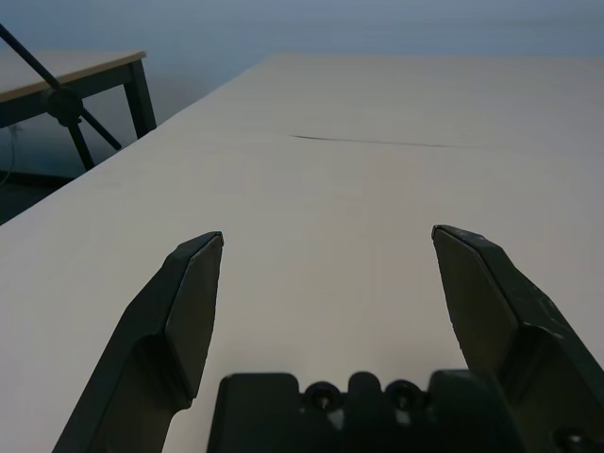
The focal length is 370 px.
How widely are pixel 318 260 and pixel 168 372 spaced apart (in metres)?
0.173

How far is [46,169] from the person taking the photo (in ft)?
6.604

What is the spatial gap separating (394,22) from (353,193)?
27.39 inches

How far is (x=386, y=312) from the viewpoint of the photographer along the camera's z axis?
21.1cm

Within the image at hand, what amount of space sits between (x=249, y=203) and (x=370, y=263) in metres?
0.122

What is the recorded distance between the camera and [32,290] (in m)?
0.225

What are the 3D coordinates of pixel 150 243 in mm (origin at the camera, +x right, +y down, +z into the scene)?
(-108, 11, 266)

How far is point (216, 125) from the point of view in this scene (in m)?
0.489

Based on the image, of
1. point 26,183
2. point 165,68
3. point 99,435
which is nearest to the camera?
point 99,435

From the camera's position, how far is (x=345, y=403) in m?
0.060

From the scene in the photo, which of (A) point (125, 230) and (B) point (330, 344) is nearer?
(B) point (330, 344)

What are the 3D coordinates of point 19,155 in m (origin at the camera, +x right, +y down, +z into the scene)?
(-1.540, -0.400, 2.012)

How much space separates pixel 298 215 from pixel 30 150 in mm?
2249

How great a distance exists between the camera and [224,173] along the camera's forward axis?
1.206ft

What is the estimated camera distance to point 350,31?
89.6 cm

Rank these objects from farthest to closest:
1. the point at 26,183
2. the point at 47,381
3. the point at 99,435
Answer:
the point at 26,183, the point at 47,381, the point at 99,435

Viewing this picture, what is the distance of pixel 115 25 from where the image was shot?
4.024 ft

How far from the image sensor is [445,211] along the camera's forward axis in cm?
30.3

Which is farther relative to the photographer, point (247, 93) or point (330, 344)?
point (247, 93)

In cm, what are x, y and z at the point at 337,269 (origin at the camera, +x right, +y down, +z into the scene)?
(2.3, 2.7, 24.3)

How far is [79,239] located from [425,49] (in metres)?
0.838

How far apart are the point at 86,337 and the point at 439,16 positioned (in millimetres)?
898
